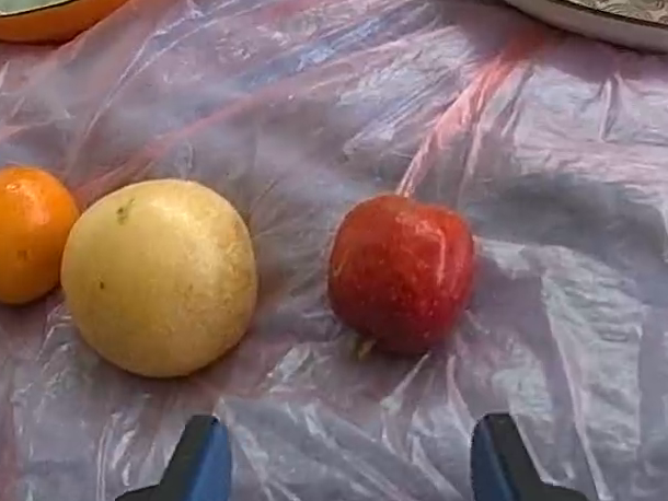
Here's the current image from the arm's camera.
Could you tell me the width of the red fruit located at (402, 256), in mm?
~32 millimetres.
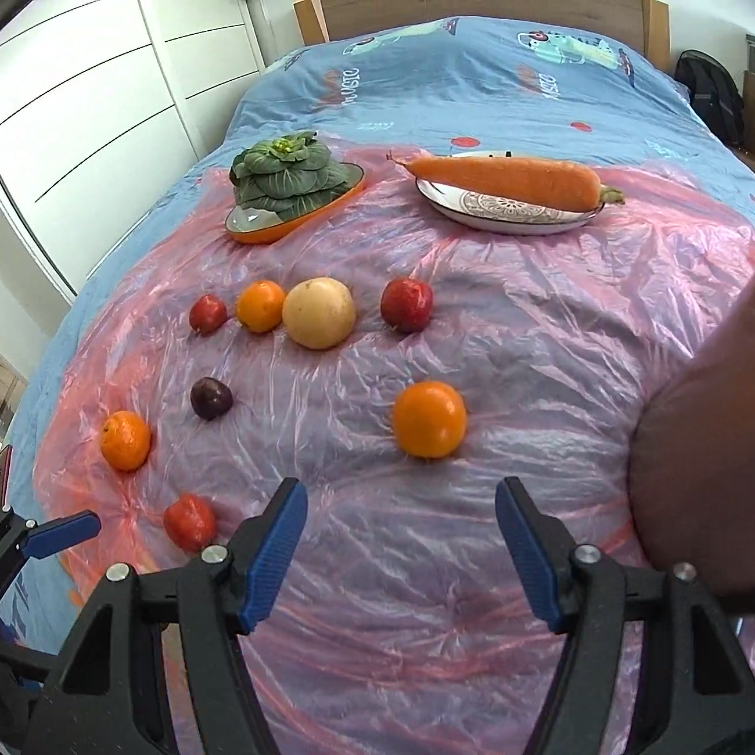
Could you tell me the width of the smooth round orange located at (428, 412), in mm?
~36 millimetres.
